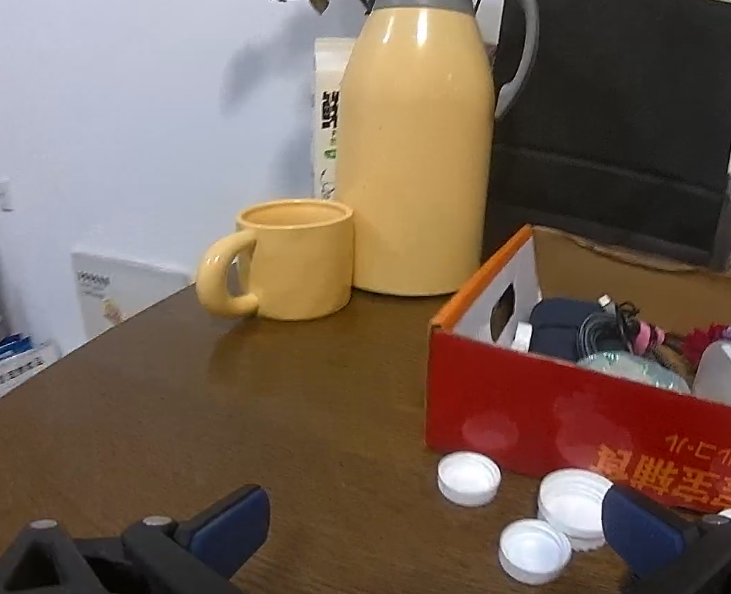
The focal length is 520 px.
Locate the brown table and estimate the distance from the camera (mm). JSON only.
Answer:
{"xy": [161, 411], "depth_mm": 296}

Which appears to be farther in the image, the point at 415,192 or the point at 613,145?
the point at 613,145

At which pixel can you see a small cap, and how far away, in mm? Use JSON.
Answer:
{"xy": [470, 479], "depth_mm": 228}

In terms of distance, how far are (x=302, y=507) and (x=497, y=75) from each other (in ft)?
1.499

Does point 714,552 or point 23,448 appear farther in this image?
point 23,448

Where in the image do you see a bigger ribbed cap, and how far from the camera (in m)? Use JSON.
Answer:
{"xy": [573, 509], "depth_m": 0.199}

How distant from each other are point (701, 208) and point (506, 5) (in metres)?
0.286

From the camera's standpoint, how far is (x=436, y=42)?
1.264 feet

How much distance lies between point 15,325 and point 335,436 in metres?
1.611

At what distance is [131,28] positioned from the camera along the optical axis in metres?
0.831

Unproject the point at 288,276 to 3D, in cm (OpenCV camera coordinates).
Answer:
(-5.8, -1.6, 39.4)

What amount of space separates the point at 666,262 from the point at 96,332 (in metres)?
1.205

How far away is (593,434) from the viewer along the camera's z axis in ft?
0.694

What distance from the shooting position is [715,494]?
19.0cm

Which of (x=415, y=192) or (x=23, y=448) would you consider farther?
(x=415, y=192)

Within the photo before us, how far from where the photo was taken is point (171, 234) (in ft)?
3.085

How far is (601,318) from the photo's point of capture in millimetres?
308

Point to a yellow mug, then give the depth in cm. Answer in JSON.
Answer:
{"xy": [287, 261], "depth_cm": 38.8}

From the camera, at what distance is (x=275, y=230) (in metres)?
0.379

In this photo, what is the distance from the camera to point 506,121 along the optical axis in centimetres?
50.9

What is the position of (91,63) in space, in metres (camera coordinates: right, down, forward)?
(-0.580, -0.496, 0.904)
